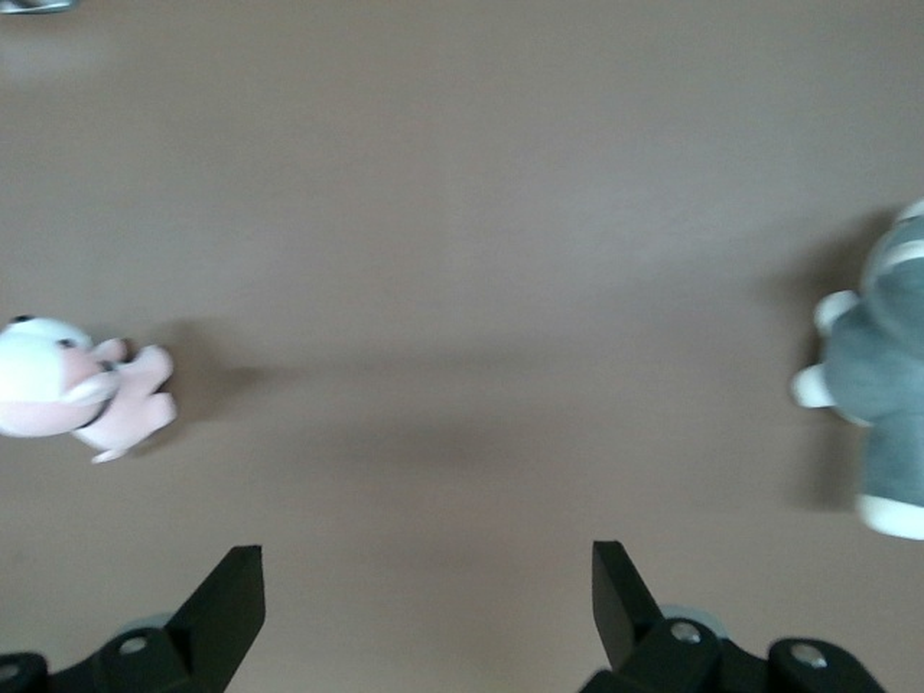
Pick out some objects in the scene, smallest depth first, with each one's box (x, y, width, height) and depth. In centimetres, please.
1. gray plush toy: [793, 199, 131, 341]; 45.7 cm
2. pink plush toy: [0, 316, 176, 147]; 50.3 cm

